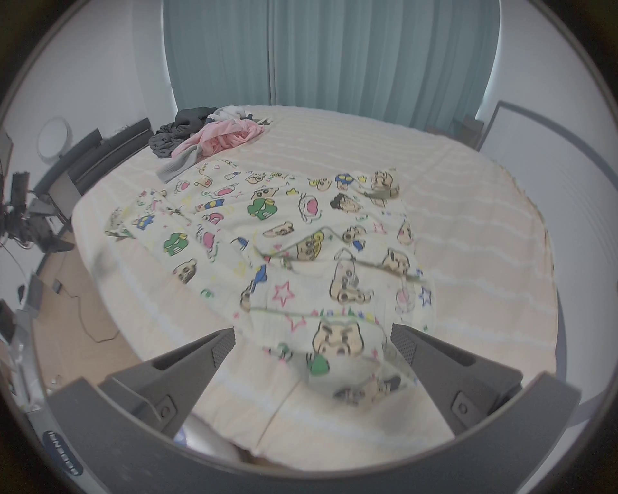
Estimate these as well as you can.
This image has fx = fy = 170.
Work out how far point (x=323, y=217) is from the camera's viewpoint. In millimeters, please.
292mm, roughly.
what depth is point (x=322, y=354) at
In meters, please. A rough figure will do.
Around 0.14m.
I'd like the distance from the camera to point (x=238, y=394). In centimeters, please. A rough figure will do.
About 14cm.
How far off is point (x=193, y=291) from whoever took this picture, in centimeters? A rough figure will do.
19cm or so.
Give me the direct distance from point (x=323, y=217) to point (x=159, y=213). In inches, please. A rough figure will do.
That's roughly 13in.
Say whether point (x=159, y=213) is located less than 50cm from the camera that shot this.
Yes
